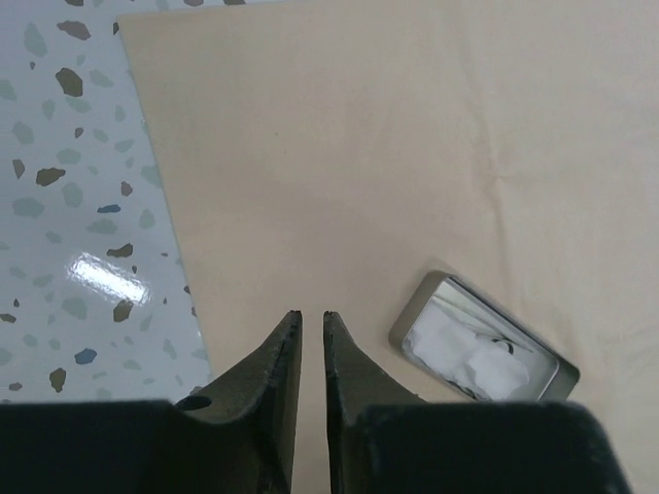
Along the approach vector, what's the offset from the TCP to the small silver metal tray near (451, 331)?
Answer:
11.0 cm forward.
Along the approach vector, what's the offset from the TCP to the cloth near (348, 146)?
Answer:
22.1 cm forward.
Is the small silver metal tray left or right of the robot hand?
Answer:
For the small silver metal tray, it's right.
gripper to the cloth near (348, 146): go left or go right?
Answer:
The answer is right.
